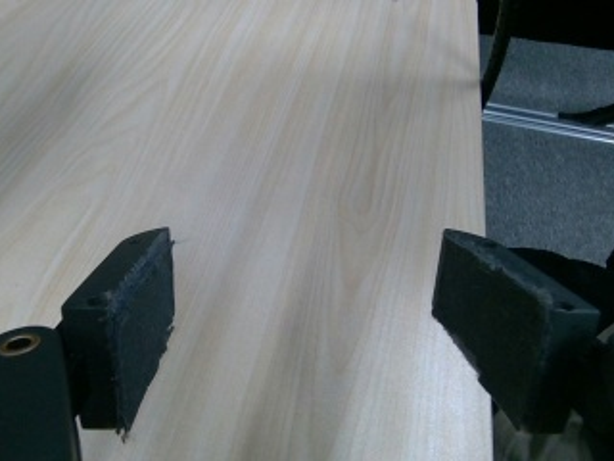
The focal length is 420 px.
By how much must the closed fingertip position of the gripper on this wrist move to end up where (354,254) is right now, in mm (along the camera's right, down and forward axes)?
(26, 6, 121)

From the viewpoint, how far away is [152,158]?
267mm

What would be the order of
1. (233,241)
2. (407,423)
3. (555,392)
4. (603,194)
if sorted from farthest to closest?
1. (603,194)
2. (233,241)
3. (407,423)
4. (555,392)

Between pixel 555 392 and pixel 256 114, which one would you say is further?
pixel 256 114

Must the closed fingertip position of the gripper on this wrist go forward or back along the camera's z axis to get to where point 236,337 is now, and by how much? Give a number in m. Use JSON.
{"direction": "forward", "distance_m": 0.088}

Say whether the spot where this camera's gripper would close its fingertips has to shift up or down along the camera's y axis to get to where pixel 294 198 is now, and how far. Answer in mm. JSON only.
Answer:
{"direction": "up", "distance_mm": 27}

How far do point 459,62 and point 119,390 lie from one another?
1.187 ft

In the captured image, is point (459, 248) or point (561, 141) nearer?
point (459, 248)

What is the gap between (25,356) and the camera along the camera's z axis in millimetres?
60

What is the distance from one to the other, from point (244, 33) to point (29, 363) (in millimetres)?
360

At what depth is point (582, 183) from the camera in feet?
4.089

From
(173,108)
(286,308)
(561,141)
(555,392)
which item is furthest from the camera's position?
(561,141)

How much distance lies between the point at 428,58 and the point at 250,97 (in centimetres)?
15.4

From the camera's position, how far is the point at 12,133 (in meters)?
0.273

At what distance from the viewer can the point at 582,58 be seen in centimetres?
162.8

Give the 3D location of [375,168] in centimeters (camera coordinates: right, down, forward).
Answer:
(4.3, -4.0, 27.4)

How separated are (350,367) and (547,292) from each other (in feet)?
0.444

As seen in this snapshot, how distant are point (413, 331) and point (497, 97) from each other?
4.814 feet

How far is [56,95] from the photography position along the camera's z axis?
0.982 feet

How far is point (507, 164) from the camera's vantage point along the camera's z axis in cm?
127.5

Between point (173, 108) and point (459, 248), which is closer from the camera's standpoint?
point (459, 248)

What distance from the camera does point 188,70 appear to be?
1.071 ft

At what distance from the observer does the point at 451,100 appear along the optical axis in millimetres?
321

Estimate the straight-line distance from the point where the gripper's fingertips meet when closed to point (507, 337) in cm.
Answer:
5.2

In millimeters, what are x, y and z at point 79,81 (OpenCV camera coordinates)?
(-178, -117, 310)

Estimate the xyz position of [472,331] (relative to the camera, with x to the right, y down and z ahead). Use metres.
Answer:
(0.035, 0.021, 0.092)

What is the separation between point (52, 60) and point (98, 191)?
16.2 cm
